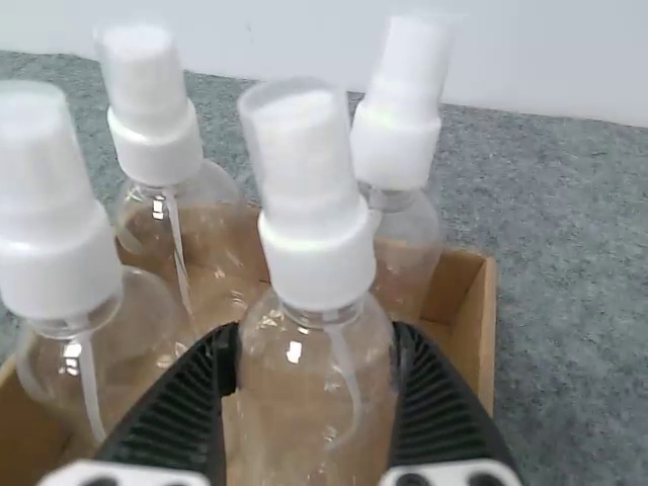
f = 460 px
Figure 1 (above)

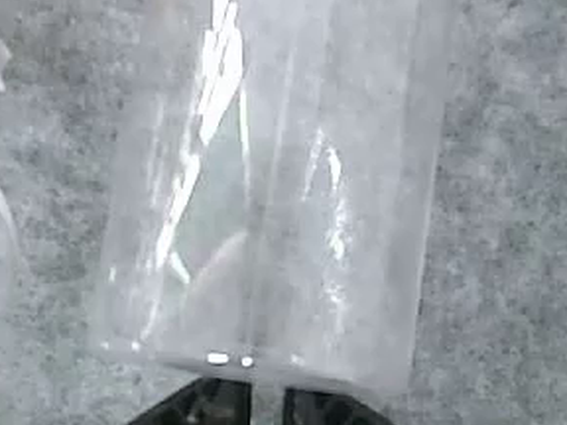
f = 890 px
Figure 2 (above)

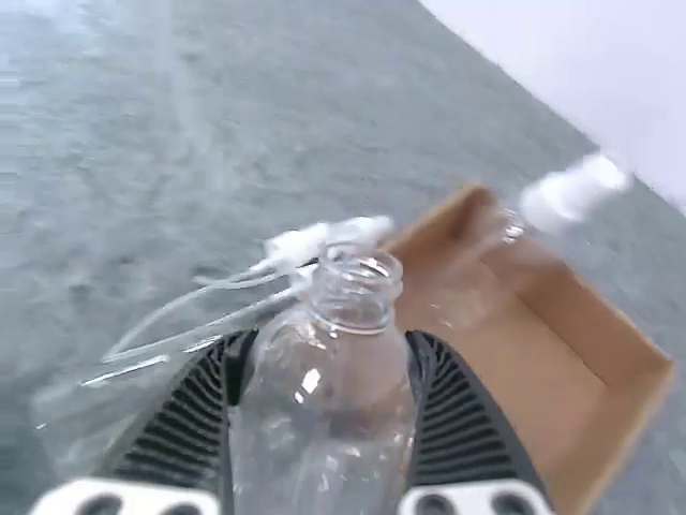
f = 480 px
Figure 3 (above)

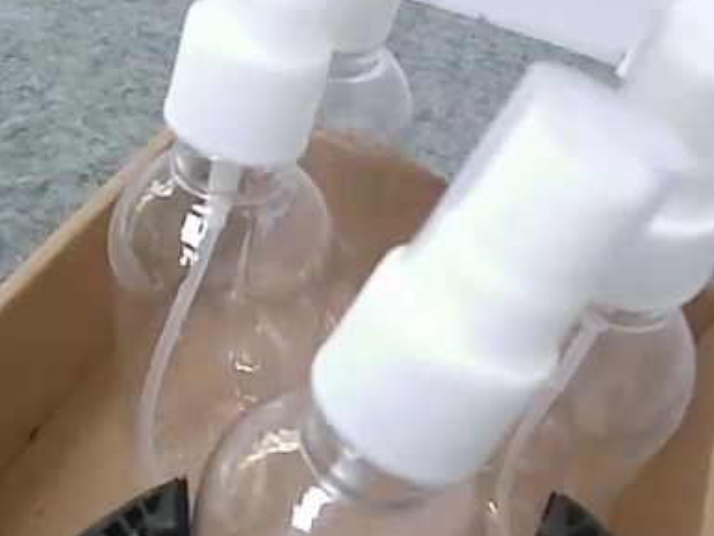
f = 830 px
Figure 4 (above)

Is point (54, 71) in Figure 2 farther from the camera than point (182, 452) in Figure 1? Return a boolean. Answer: true
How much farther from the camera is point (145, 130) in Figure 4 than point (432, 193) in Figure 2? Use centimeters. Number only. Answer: 15.8
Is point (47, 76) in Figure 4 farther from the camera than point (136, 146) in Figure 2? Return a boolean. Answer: true
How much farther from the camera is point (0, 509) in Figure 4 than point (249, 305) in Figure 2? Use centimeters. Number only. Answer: 7.7
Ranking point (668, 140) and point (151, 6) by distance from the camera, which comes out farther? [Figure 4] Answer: point (151, 6)
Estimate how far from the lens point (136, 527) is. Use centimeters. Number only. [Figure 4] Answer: 11.0
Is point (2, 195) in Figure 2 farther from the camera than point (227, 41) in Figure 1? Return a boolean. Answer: false
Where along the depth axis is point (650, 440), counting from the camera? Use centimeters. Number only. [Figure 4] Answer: 14.6
